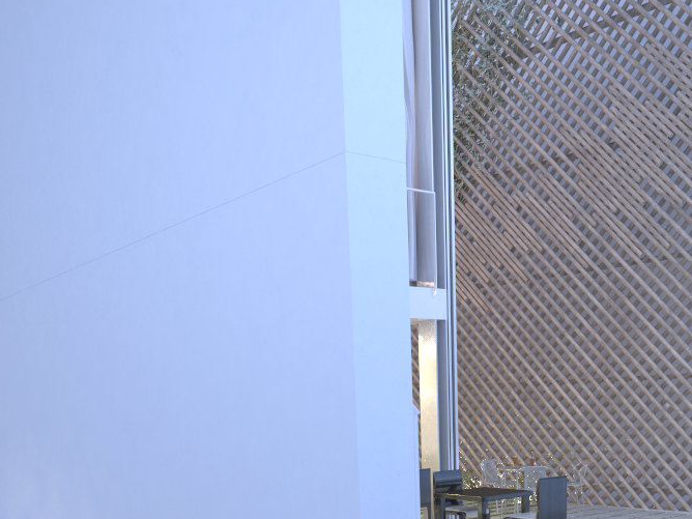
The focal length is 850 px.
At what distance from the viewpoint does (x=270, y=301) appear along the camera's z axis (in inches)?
102

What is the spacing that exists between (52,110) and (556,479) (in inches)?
106

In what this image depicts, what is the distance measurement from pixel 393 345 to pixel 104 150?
176cm

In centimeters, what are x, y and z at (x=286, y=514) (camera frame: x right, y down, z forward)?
(-19, 73, 248)

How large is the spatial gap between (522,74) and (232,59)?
4.57 m

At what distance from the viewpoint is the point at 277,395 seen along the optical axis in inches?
100

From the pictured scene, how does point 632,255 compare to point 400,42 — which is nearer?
point 400,42

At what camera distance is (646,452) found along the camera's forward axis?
228 inches

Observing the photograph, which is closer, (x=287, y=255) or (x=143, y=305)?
(x=287, y=255)

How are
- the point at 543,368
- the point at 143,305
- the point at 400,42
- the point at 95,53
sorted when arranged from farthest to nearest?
the point at 543,368, the point at 95,53, the point at 143,305, the point at 400,42

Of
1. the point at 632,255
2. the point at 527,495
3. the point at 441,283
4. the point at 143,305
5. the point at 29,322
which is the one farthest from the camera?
the point at 632,255

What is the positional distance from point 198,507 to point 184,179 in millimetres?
1073

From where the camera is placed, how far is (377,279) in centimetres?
233

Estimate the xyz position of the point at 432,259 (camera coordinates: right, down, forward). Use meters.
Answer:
(0.48, 0.01, 4.98)

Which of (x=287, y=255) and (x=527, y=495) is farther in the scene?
(x=527, y=495)

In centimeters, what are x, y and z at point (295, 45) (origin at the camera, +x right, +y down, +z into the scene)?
(-12, -51, 253)

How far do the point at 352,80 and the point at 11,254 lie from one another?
290 centimetres

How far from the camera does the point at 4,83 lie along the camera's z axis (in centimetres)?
464

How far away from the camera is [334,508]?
89.7 inches

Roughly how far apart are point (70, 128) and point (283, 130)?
1.65 metres

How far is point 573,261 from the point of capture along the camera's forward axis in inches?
252

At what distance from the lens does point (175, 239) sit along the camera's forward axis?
3.12m

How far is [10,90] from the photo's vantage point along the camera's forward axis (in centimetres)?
457
